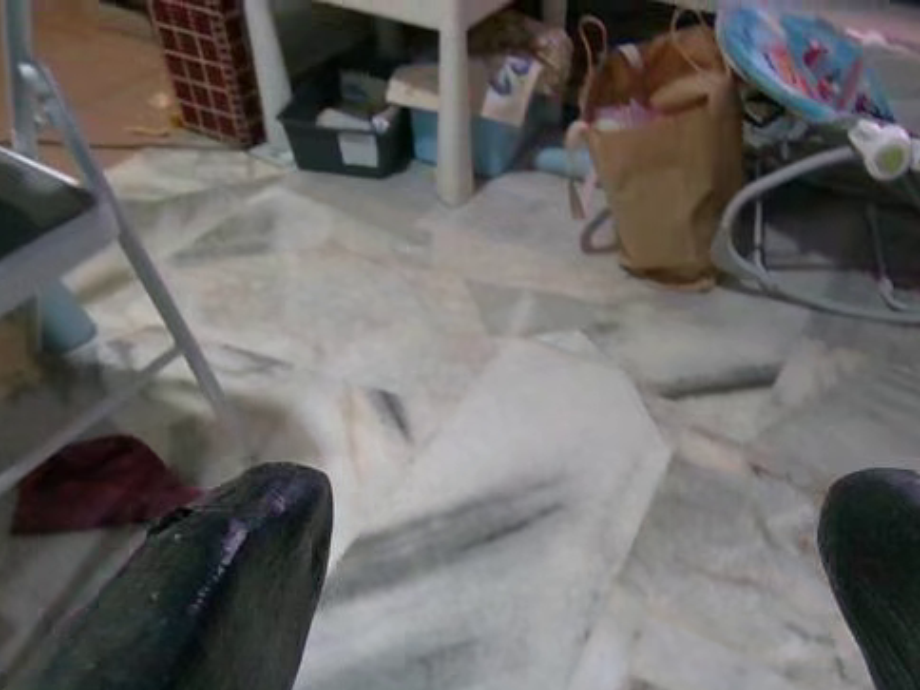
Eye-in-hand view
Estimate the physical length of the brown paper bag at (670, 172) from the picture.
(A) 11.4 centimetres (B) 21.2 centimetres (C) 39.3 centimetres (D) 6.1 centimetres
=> (C) 39.3 centimetres
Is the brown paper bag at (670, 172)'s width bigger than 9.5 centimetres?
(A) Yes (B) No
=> (A) Yes
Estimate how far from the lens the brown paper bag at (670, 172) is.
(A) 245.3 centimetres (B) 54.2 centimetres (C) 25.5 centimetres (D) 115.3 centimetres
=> (D) 115.3 centimetres
